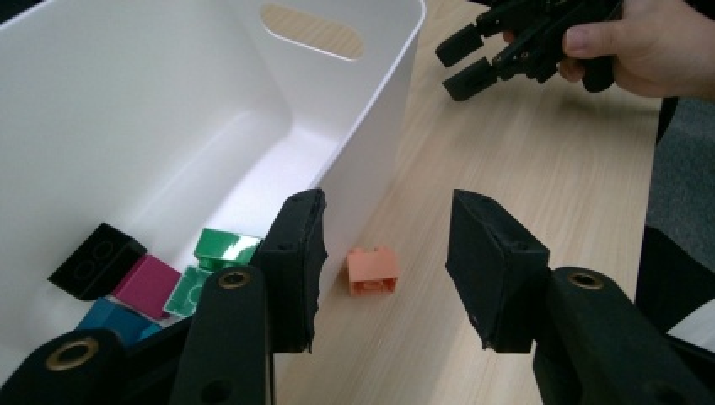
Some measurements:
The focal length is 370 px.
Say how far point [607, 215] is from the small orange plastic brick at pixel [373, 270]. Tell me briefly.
approx 205 mm
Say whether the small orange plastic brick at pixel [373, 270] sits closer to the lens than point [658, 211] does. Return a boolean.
true
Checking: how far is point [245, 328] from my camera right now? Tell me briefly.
Point [245, 328] sits about 58 mm away.
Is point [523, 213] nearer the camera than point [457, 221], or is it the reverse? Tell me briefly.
It looks like point [457, 221] is nearer.
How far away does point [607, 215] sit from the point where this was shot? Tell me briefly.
Roughly 296 mm from the viewpoint.
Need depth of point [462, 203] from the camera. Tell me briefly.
94 mm or so.
